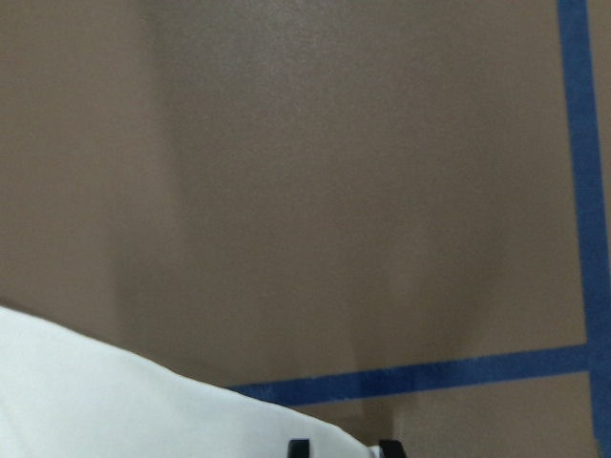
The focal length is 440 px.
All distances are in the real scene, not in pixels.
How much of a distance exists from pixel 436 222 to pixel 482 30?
0.222 ft

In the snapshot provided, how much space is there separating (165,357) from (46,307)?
4.7 centimetres

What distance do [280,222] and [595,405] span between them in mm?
131

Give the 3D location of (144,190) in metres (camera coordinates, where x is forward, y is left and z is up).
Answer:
(0.156, 0.057, 0.013)

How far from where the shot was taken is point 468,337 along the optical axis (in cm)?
15.8

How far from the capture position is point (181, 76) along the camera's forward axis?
0.504 feet

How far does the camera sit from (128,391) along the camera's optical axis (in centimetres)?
16.0

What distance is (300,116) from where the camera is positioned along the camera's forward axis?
0.154 meters

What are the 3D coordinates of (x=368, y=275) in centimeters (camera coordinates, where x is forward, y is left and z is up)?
(15.7, -2.2, -1.7)

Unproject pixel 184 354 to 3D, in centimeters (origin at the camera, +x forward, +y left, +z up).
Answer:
(16.0, 4.4, -4.6)

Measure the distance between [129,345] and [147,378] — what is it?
0.044 feet

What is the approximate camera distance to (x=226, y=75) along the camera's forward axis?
0.153 m

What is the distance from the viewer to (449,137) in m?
0.153

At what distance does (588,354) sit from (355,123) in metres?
0.117

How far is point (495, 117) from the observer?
0.500ft

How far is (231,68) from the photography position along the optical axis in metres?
0.153

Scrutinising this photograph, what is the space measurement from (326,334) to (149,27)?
12.4 cm

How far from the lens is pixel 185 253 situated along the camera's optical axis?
0.158 m
